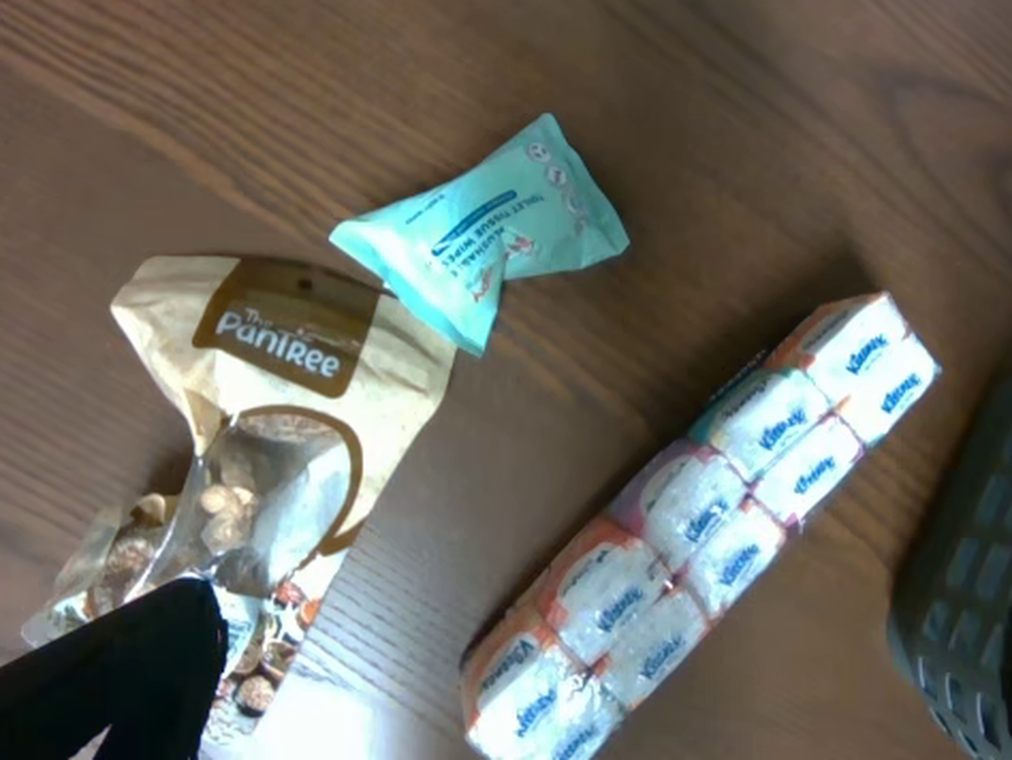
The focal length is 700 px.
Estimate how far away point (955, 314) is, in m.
0.408
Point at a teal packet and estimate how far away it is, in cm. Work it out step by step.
Pixel: (515, 223)
Endpoints: (398, 296), (586, 173)
Apparent span = √((586 − 398)² + (296 − 173)²) = 225 px
Real span ≈ 11.4 cm
Depth = focal length × real span / apparent span = 700 × 11.4 / 225 = 35.5 cm
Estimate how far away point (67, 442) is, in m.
0.332
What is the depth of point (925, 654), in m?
0.345
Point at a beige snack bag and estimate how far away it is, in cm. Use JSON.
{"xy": [297, 366], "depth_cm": 31.0}
